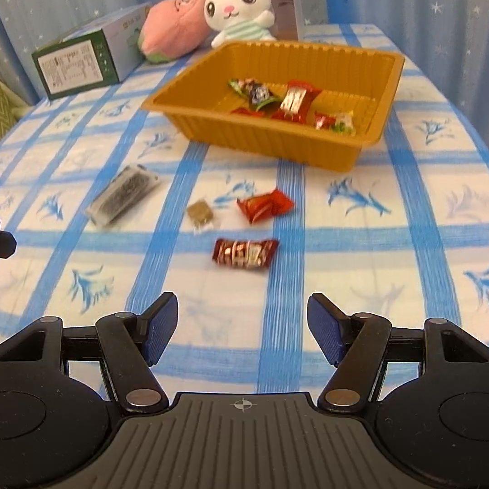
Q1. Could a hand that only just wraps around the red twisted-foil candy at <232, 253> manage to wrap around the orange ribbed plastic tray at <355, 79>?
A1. No

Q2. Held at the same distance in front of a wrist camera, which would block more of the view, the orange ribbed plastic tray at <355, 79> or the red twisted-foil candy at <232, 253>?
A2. The orange ribbed plastic tray

